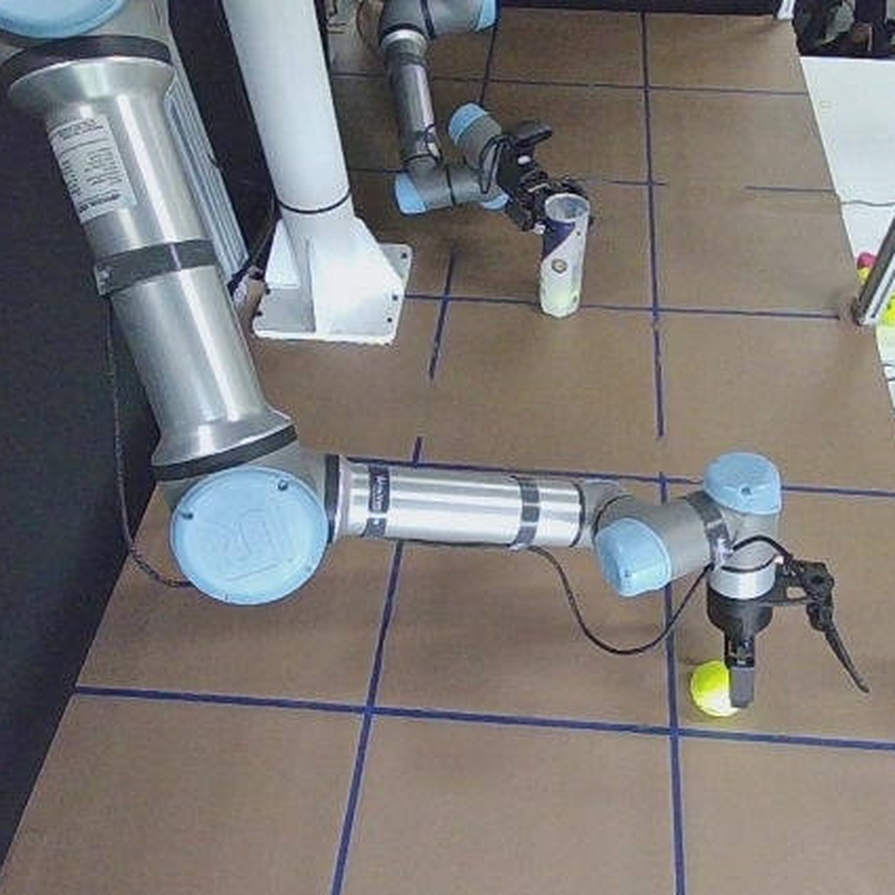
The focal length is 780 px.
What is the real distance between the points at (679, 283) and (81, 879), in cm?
133.2
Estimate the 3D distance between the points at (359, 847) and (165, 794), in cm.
25.2
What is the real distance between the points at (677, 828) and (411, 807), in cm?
32.4
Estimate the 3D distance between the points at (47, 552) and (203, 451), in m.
0.675
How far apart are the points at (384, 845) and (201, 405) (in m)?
0.597
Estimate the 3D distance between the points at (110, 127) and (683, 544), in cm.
58.4
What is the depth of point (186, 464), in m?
0.595
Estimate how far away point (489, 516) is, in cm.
82.9
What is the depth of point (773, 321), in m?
1.449
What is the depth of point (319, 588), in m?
1.124
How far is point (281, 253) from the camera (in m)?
1.404
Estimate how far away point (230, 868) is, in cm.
91.4
